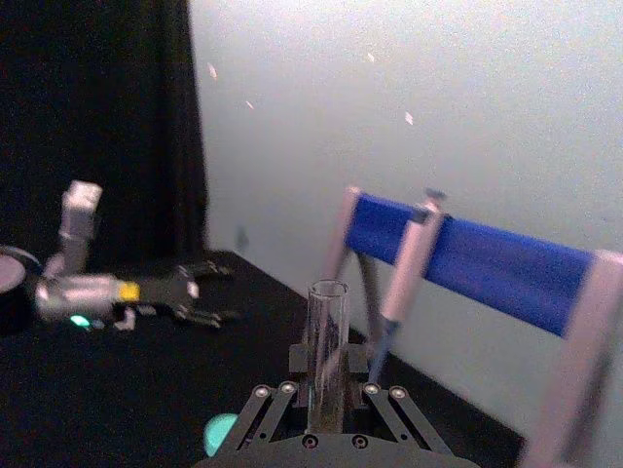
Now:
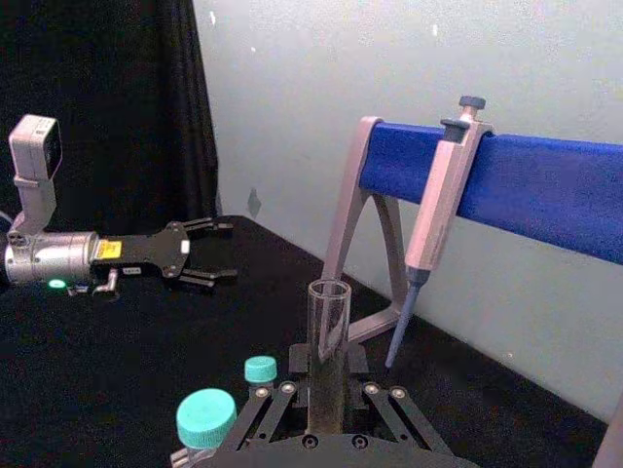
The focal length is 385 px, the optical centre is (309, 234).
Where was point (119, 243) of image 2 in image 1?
[137, 286]
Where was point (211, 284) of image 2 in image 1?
[218, 325]
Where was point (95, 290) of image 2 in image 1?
[113, 327]
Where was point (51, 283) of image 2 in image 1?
[72, 318]
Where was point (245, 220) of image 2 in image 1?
[235, 257]
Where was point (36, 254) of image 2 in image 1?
[64, 294]
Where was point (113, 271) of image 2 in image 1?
[128, 309]
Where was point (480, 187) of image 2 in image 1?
[441, 258]
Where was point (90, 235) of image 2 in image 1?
[109, 277]
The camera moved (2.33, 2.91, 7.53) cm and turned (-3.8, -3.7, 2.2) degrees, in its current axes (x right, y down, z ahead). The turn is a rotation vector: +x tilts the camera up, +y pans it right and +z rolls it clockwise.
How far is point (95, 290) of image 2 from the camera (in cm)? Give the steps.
Match in image 1: (113, 327)
Lens distortion: small
With the camera's turn undone = (113, 327) rotated by (3.8, 3.7, -2.2) degrees = (149, 305)
Parallax in x = 149 - 95 = 54 px
Pixels from centre = 149 - 309 = -160 px
Depth = (focal length * move right - pixels from centre * move ahead) / parallax = (385 * 2.33 - (-160) * 7.53) / 54 = (897.05 - (-1204.8)) / 54 = 2101.85 / 54 = 38.9 cm
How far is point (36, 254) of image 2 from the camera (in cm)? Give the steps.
Match in image 1: (64, 294)
Lens distortion: small
With the camera's turn undone = (64, 294) rotated by (3.8, 3.7, -2.2) degrees = (101, 275)
Parallax in x = 101 - 36 = 65 px
Pixels from centre = 101 - 309 = -208 px
Depth = (focal length * move right - pixels from centre * move ahead) / parallax = (385 * 2.33 - (-208) * 7.53) / 65 = (897.05 - (-1566.24)) / 65 = 2463.29 / 65 = 37.9 cm
